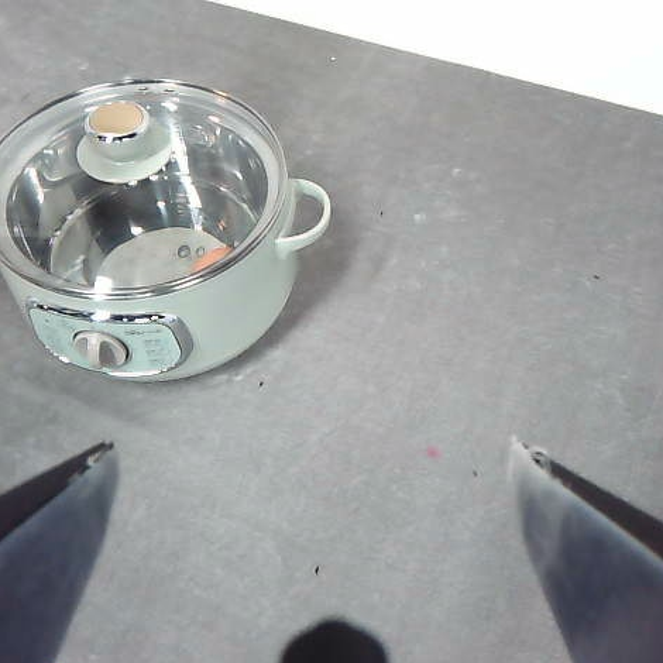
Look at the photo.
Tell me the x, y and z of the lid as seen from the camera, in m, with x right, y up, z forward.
(-0.230, 0.108, 0.587)
